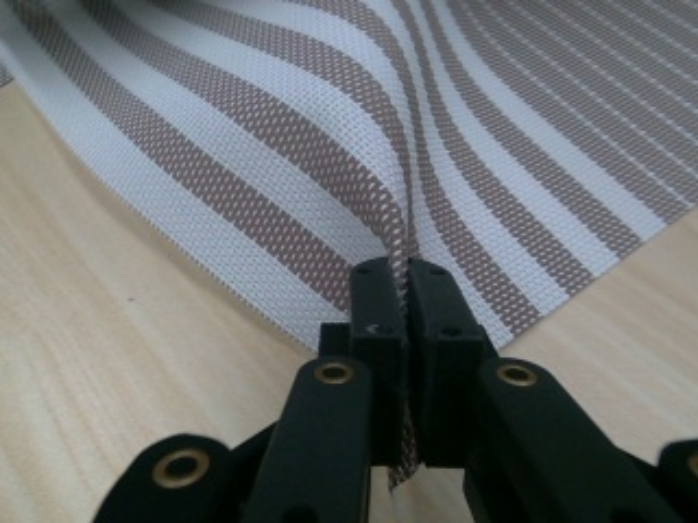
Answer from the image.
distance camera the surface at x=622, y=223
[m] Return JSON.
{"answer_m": 0.149}

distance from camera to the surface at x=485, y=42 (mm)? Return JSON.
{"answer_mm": 190}

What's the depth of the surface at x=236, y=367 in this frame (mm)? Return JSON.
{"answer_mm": 125}

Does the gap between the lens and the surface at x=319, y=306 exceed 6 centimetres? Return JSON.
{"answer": true}

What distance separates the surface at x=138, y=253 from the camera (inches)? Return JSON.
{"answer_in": 5.5}

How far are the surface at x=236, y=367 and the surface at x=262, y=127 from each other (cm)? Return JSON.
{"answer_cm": 6.2}

